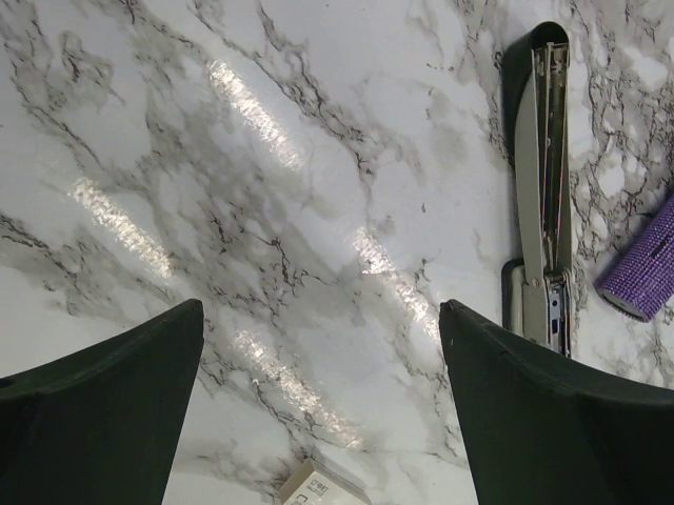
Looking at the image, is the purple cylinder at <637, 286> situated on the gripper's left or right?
right
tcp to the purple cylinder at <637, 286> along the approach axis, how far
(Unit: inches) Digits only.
3.0
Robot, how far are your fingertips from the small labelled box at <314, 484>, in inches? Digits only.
6.4
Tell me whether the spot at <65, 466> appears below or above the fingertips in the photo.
below
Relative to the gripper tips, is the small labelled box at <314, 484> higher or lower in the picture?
lower
